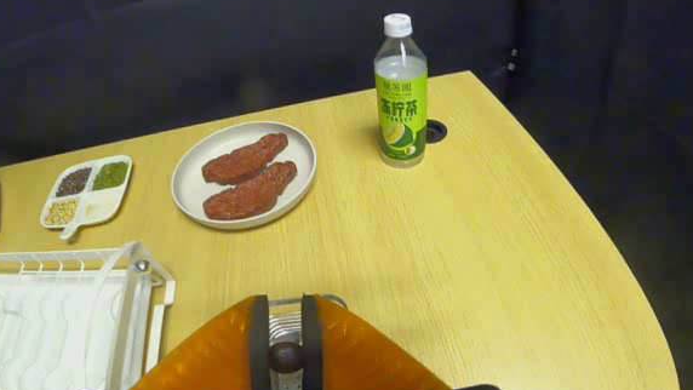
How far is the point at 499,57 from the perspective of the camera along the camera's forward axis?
81.4 centimetres

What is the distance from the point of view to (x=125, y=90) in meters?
0.628

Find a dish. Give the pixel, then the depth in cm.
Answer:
[244, 175], 50.3 cm

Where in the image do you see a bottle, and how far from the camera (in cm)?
(401, 96), 41.9 cm

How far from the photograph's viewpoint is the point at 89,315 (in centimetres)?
36.2

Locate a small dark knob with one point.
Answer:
(285, 356)

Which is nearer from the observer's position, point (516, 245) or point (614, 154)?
point (516, 245)

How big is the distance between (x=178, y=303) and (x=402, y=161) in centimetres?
32.5

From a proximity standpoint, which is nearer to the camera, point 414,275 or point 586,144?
point 414,275

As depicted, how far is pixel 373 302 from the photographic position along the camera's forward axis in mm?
377

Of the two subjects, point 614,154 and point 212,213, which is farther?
point 614,154

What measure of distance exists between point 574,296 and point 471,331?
4.51 inches

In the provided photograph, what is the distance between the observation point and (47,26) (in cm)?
48.7

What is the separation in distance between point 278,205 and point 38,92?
560 mm

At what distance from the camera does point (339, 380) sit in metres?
0.093

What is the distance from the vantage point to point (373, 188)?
1.586ft

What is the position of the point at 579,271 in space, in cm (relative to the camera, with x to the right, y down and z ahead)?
(24.5, 10.0, 35.9)

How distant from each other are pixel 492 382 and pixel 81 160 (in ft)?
2.384

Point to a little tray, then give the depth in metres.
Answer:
[87, 189], 0.520 metres

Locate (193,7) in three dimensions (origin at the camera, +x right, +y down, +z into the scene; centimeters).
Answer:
(-25.2, -35.7, 55.9)

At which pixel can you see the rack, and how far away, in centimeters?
[24,332], 34.1 centimeters

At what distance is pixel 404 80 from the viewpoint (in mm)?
405

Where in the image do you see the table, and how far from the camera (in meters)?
(497, 259), 0.391 meters
